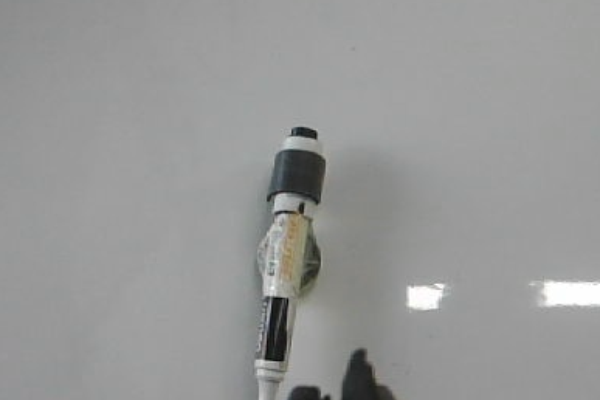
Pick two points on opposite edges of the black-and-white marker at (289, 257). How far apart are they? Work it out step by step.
Actual size ≈ 11.3 cm
Endpoints: (284, 372), (296, 127)
Size in pixels = √((296 − 284)² + (372 − 127)²) = 245 px
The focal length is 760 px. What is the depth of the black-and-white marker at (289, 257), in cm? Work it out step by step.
Depth = focal length × actual size / size in pixels = 760 × 11.3 / 245 = 35.1 cm
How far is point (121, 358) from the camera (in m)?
0.362
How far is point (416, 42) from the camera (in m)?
0.388
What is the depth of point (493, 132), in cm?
38.0
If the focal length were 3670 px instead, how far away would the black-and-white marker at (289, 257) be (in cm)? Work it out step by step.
Depth = focal length × actual size / size in pixels = 3670 × 11.3 / 245 = 169.3 cm
